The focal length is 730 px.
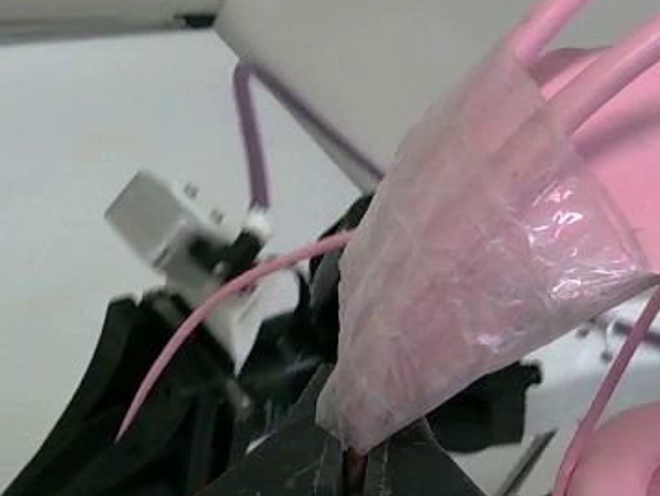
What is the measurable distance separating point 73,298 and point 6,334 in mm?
68

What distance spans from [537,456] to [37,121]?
63.8 cm

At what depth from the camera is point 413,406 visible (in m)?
0.100

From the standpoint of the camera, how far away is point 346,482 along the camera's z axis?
8.7 cm

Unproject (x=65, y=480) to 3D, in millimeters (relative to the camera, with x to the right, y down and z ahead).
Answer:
(-112, 99, 311)

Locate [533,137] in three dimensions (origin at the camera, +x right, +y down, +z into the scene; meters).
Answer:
(0.027, -0.015, 0.095)

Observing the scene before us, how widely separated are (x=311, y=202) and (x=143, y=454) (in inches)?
24.95

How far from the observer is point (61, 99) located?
2.644 feet

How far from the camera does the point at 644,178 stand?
0.101 m

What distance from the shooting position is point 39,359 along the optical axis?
59.5 centimetres

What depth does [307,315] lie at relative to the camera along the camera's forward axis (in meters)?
0.355

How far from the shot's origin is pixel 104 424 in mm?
314

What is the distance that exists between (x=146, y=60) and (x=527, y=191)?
0.896 metres

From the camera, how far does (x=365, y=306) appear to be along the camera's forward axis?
106 millimetres

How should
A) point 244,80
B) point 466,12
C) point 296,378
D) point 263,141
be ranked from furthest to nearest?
point 244,80 > point 263,141 > point 466,12 > point 296,378

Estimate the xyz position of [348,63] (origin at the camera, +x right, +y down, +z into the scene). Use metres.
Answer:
(0.026, -0.236, 0.961)

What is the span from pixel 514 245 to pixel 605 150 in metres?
0.023

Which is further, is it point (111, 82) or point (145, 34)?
point (145, 34)

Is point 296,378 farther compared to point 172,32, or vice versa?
point 172,32

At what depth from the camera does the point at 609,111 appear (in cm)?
10.6

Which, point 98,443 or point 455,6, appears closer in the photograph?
point 98,443

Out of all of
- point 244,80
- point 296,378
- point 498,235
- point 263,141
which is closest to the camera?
point 498,235

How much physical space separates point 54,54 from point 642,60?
2.768 ft
